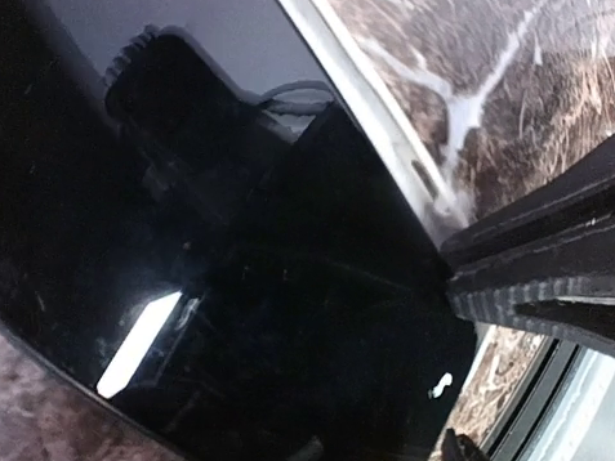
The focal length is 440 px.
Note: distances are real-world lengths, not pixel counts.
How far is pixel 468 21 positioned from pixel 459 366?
0.105 meters

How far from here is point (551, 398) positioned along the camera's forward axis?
187 millimetres

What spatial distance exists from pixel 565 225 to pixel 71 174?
10.4cm

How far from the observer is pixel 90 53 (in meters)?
0.066

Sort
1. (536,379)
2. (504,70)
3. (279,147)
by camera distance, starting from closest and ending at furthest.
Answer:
1. (279,147)
2. (504,70)
3. (536,379)

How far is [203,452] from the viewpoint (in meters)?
0.079

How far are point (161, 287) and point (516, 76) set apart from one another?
0.134 m

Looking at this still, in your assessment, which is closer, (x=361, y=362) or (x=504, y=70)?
(x=361, y=362)

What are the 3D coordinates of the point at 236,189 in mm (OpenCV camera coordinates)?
(-13, -8, 83)

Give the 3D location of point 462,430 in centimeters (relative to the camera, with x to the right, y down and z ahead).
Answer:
(5.7, 7.5, 14.6)

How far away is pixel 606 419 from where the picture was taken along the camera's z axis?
258 millimetres

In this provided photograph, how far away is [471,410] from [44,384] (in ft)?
0.459

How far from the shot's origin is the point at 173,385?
0.077 m

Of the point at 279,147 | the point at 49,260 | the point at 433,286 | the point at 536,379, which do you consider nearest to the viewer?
the point at 49,260

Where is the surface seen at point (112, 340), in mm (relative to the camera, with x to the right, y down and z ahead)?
(-34, 19, 71)

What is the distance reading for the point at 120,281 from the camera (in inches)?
2.83

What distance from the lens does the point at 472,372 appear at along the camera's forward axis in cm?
14.4

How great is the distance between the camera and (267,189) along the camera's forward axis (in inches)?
3.39

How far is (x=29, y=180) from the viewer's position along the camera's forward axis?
0.062m

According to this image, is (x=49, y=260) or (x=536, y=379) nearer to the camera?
(x=49, y=260)

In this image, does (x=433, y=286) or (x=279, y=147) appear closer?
(x=279, y=147)

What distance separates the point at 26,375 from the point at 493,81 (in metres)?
0.150
